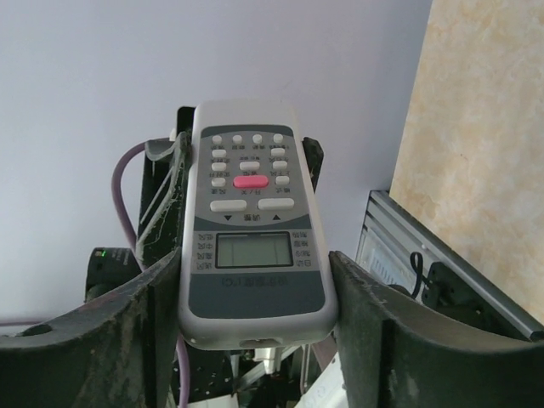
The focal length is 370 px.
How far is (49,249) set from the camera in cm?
60.0

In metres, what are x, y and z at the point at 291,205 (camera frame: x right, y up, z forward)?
(0.007, -0.001, 0.145)

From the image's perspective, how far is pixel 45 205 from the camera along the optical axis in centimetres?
56.6

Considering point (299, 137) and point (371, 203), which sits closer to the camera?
point (299, 137)

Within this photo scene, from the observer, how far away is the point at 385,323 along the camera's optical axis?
0.079 metres

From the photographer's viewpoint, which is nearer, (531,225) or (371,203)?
(531,225)

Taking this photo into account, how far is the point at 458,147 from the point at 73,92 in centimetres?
51.9

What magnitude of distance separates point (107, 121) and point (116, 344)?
526 millimetres

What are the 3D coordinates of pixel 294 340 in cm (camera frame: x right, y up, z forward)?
(0.7, -4.3, 11.7)

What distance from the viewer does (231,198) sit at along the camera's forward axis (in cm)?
14.7

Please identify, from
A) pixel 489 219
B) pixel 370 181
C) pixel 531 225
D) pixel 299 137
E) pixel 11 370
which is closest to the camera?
pixel 11 370

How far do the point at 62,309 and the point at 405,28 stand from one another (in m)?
0.751

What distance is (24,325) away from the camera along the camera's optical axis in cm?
65.4

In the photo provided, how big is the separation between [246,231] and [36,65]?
0.499m

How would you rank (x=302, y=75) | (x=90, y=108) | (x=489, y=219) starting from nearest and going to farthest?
(x=489, y=219) < (x=90, y=108) < (x=302, y=75)

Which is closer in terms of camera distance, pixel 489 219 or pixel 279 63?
pixel 489 219

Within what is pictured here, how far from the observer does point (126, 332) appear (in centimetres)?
7.8

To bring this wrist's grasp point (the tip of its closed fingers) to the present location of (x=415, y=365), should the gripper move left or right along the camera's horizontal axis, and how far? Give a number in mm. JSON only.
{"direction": "right", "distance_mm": 30}

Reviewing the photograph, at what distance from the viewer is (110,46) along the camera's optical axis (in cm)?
49.1

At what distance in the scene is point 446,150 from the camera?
48.4cm

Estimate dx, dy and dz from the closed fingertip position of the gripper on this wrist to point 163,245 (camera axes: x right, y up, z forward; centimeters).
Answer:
(-5.1, 0.0, 4.3)

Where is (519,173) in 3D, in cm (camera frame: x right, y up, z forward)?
(25.5, 3.1, 37.9)

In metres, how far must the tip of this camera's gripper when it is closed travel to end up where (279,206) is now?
0.023

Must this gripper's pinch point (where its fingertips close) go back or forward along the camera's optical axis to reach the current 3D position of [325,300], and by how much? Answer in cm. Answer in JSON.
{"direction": "back", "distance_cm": 3.0}

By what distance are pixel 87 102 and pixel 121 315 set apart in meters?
0.518

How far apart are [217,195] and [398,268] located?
0.514m

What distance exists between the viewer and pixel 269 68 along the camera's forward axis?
0.548 metres
